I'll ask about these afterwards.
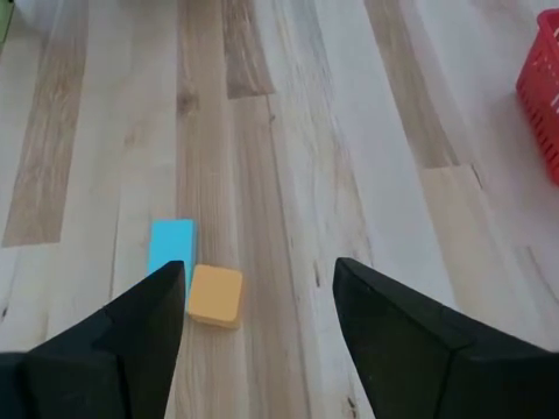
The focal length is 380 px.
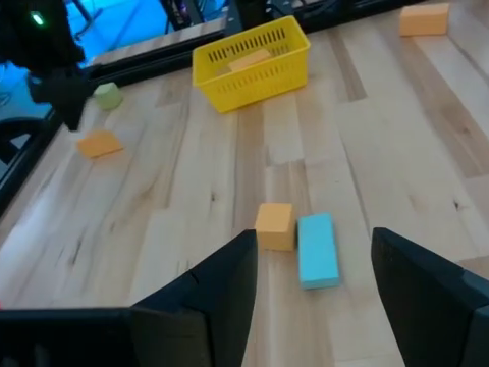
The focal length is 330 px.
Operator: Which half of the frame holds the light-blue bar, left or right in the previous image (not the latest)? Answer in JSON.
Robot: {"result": "left"}
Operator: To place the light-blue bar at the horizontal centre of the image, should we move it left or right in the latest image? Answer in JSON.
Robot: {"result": "left"}
